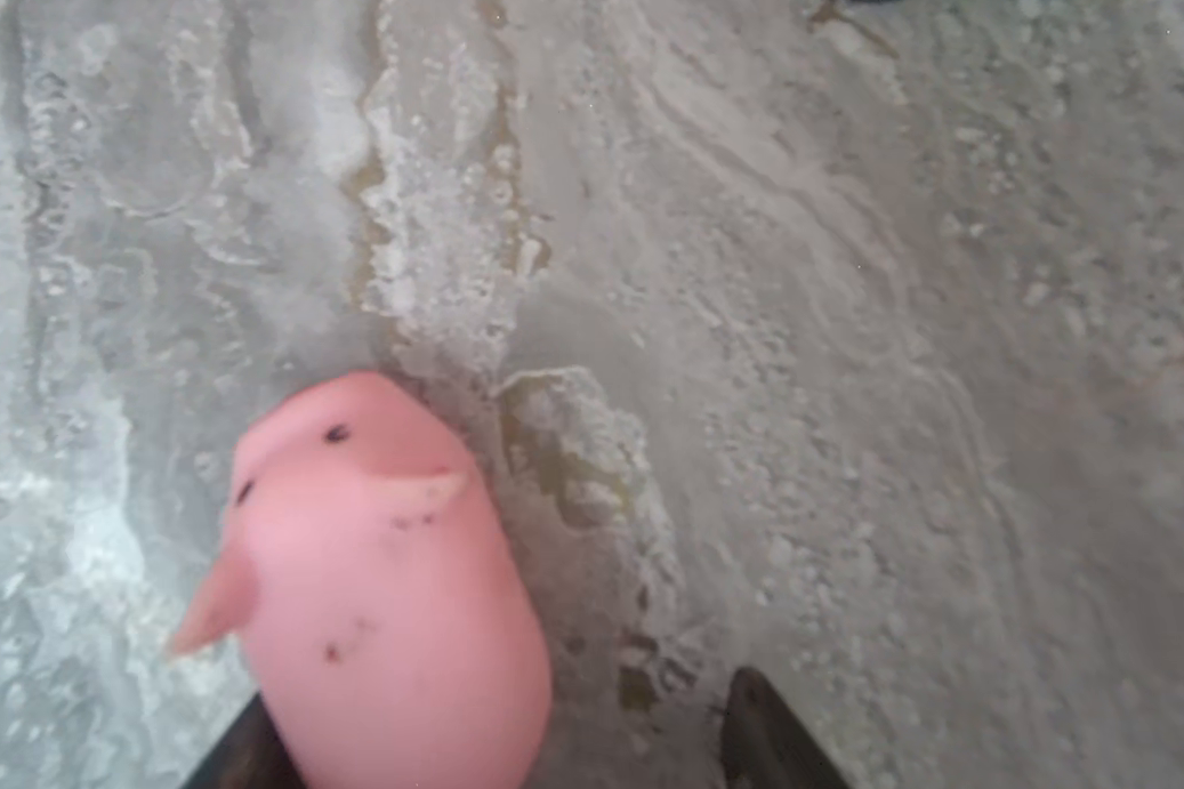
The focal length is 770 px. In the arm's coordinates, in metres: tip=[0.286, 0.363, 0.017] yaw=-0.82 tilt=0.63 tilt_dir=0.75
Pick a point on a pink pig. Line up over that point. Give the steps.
Pink pig: at (381, 618)
Going straight down, the gripper lands at: (509, 722)
Error right in the picture ≈ -0.013 m
Error up in the picture ≈ 0.016 m
Picture right, in the arm's axes = (cos(yaw), sin(yaw)) = (cos(-0.82), sin(-0.82)) = (0.682, -0.731)
Picture up, in the arm's axes = (-sin(yaw), cos(yaw)) = (0.731, 0.682)
Move = error right × picture right + error up × picture up = -0.013 × (0.682, -0.731) + 0.016 × (0.731, 0.682) = (0.003, 0.020) m
Goal = tip + move = (0.286, 0.363) + (0.003, 0.020) = (0.289, 0.383) m
Length of the move = √(0.003² + 0.020²) = 0.02022 m
Lined up already (within 0.02 m)? 0.02022 ≥ 0.02, so no
